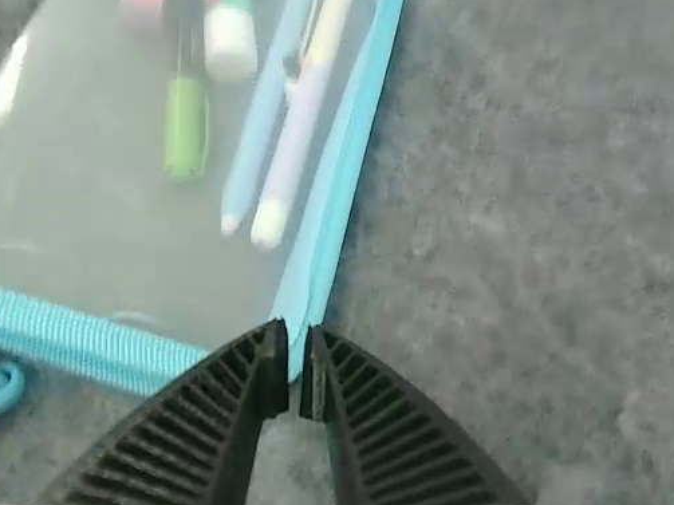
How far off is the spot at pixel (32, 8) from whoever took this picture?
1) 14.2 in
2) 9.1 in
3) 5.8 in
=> 2)
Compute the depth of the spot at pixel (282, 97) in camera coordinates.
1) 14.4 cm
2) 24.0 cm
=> 2)
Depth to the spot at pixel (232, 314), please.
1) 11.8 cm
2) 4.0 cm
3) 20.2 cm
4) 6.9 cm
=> 3)
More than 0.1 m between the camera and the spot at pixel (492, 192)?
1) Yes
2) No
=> 1)
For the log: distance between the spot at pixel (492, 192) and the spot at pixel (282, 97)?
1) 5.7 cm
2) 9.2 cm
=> 2)
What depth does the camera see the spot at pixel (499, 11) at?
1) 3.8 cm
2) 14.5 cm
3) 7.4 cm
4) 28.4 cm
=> 4)
